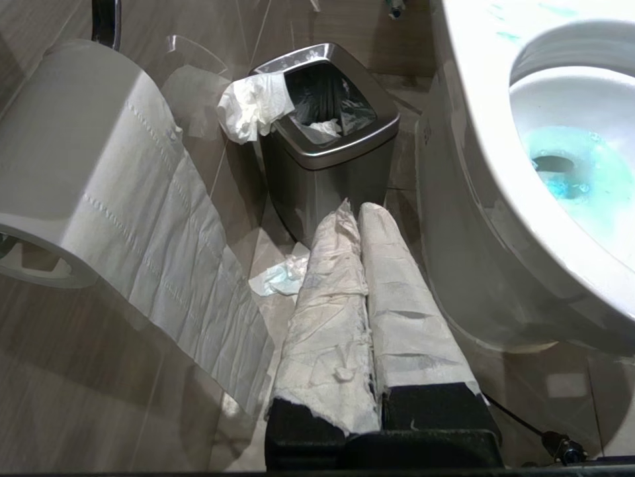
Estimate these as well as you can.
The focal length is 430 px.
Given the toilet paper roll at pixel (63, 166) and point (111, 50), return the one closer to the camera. toilet paper roll at pixel (63, 166)
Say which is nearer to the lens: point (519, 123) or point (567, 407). point (519, 123)
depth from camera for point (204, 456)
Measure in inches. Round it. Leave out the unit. 26
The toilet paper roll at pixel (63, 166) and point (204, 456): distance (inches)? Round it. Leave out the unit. 24
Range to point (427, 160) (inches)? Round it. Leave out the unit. 36
